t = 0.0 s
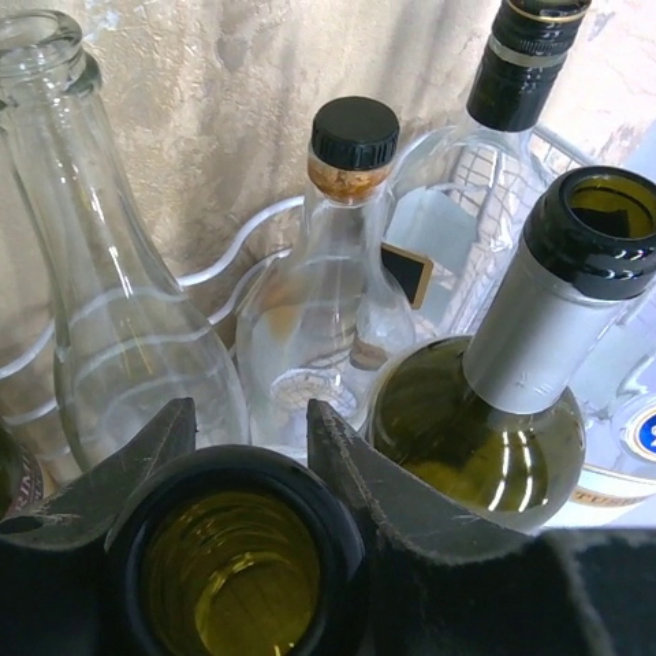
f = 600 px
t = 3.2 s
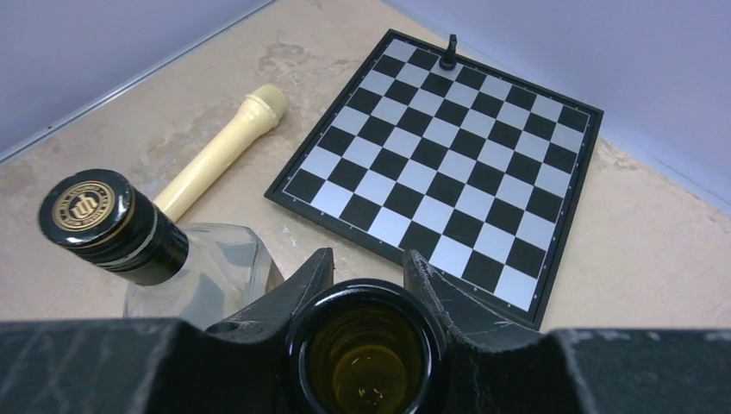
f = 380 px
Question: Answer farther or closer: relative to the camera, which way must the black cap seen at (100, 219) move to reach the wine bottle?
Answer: Farther

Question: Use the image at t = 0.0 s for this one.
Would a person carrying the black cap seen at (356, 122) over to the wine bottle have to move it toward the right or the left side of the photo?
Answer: Right

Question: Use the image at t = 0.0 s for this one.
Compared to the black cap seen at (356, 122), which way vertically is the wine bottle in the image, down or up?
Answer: Down

